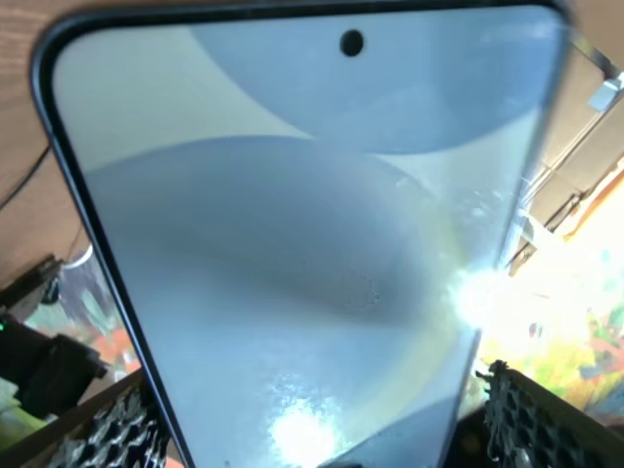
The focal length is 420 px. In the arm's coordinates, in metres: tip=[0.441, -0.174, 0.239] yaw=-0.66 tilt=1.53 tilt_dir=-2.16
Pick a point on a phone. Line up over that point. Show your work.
Phone: at (295, 142)
Going straight down, the gripper lands at: (331, 384)
Offset right in the picture: about 0.044 m, ignoring height (the point only appears left of the landing spot because of the viewpoint)
Offset up in the picture: about 0.012 m
Picture right, in the arm's axes = (cos(yaw), sin(yaw)) = (cos(-0.66), sin(-0.66)) = (0.790, -0.613)
Picture up, in the arm's axes = (-sin(yaw), cos(yaw)) = (0.613, 0.790)
Move = offset right * picture right + offset up * picture up = 0.044 * (0.790, -0.613) + 0.012 * (0.613, 0.790) = (0.042, -0.017) m
New position = tip + move = (0.441, -0.174) + (0.042, -0.017) = (0.483, -0.191) m
Length of the move = sqrt(0.042^2 + (-0.017)^2) = 0.045 m
Lined up to begin with (within 0.02 m)? 0.045 >= 0.02, so no
